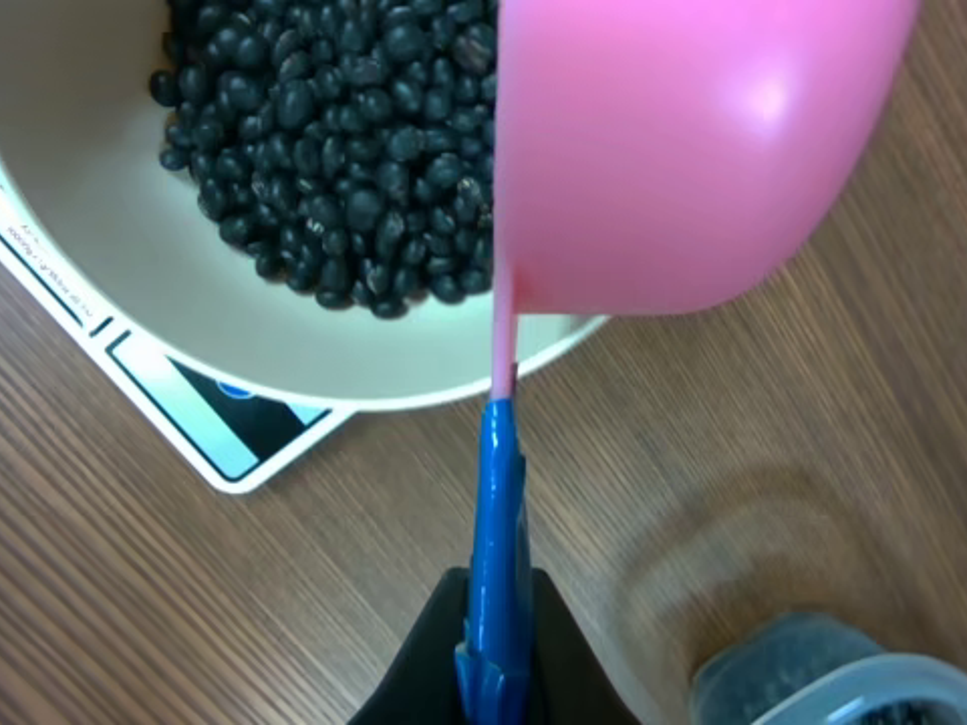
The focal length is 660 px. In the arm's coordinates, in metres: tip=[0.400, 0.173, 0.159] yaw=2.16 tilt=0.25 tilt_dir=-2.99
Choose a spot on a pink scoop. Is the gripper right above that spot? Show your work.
Pink scoop: pixel (692, 107)
Spot straight below the gripper: (455, 362)
Offset right in the picture ≈ 0.022 m
Offset up in the picture ≈ 0.067 m
Picture right, in the arm's axes = (cos(yaw), sin(yaw)) = (cos(2.16), sin(2.16)) = (-0.556, 0.831)
Picture up, in the arm's axes = (-sin(yaw), cos(yaw)) = (-0.831, -0.556)
Move = offset right · picture right + offset up · picture up = 0.022 · (-0.556, 0.831) + 0.067 · (-0.831, -0.556) = (-0.068, -0.019) m
New position = tip + move = (0.400, 0.173) + (-0.068, -0.019) = (0.332, 0.154) m
Distance to move = √((-0.068)² + (-0.019)²) = 0.071 m
Lined up (within 0.02 m)? 0.071 ≥ 0.02, so no
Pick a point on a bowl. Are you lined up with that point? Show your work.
Bowl: pixel (55, 59)
Spot straight below the gripper: (455, 362)
Offset right in the picture ≈ -0.098 m
Offset up in the picture ≈ 0.092 m
Picture right, in the arm's axes = (cos(yaw), sin(yaw)) = (cos(2.16), sin(2.16)) = (-0.556, 0.831)
Picture up, in the arm's axes = (-sin(yaw), cos(yaw)) = (-0.831, -0.556)
Move = offset right · picture right + offset up · picture up = -0.098 · (-0.556, 0.831) + 0.092 · (-0.831, -0.556) = (-0.022, -0.133) m
New position = tip + move = (0.400, 0.173) + (-0.022, -0.133) = (0.378, 0.040) m
Distance to move = √((-0.022)² + (-0.133)²) = 0.135 m
Lined up (within 0.02 m)? 0.135 ≥ 0.02, so no
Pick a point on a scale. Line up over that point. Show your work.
Scale: pixel (238, 433)
Spot straight below the gripper: (455, 362)
Offset right in the picture ≈ -0.080 m
Offset up in the picture ≈ -0.022 m
Picture right, in the arm's axes = (cos(yaw), sin(yaw)) = (cos(2.16), sin(2.16)) = (-0.556, 0.831)
Picture up, in the arm's axes = (-sin(yaw), cos(yaw)) = (-0.831, -0.556)
Move = offset right · picture right + offset up · picture up = -0.080 · (-0.556, 0.831) + (-0.022) · (-0.831, -0.556) = (0.063, -0.054) m
New position = tip + move = (0.400, 0.173) + (0.063, -0.054) = (0.463, 0.119) m
Distance to move = √(0.063² + (-0.054)²) = 0.083 m
Already lined up (within 0.02 m)? 0.083 ≥ 0.02, so no
